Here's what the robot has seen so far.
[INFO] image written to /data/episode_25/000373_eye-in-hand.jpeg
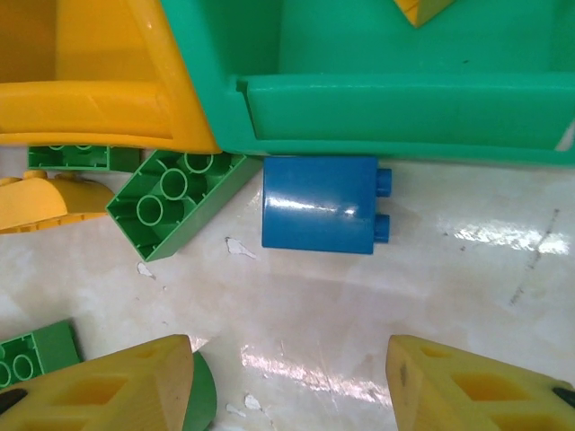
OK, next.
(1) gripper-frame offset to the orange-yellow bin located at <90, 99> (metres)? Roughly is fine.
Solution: left 0.07, up 0.06, forward 0.07
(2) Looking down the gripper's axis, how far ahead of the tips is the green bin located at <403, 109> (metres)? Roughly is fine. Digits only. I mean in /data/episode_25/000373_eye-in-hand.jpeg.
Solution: 0.03
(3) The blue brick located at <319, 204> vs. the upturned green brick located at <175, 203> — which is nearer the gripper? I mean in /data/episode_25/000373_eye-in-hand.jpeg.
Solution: blue brick
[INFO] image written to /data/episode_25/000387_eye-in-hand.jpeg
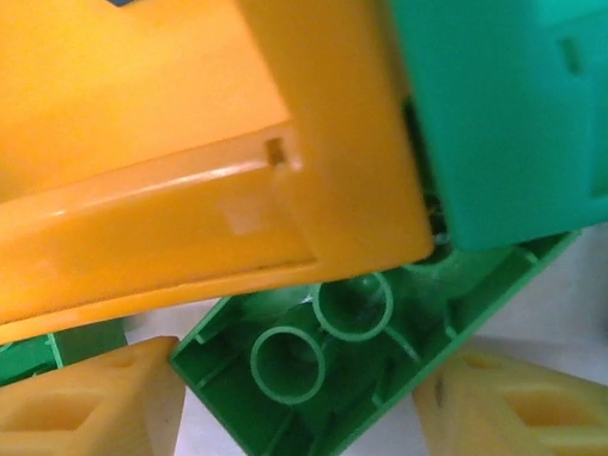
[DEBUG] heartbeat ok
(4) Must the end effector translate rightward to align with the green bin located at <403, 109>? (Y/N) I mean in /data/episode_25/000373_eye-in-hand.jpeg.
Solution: Y
